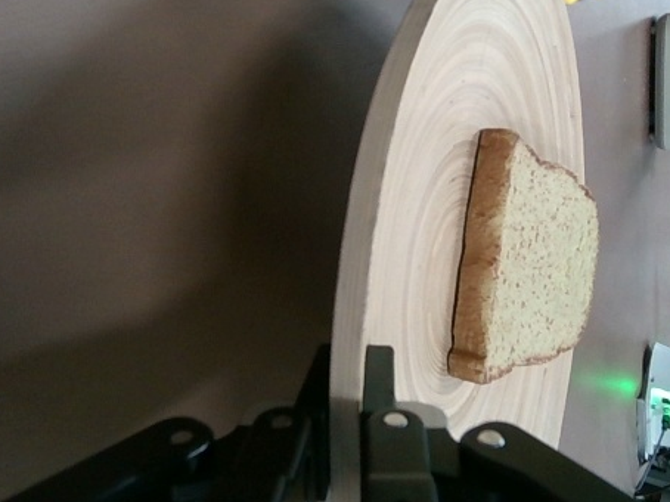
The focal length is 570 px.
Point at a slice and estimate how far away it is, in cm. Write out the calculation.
Location: (533, 231)
Edge pixels: (514, 366), (541, 160)
Apparent size = sqrt((541 - 514)^2 + (366 - 160)^2) = 208 px
True size ≈ 10.4 cm
Distance from the camera = focal length * true size / apparent size = 570 * 10.4 / 208 = 28.5 cm
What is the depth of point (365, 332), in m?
0.131
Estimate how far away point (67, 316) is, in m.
0.164
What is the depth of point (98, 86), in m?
0.169
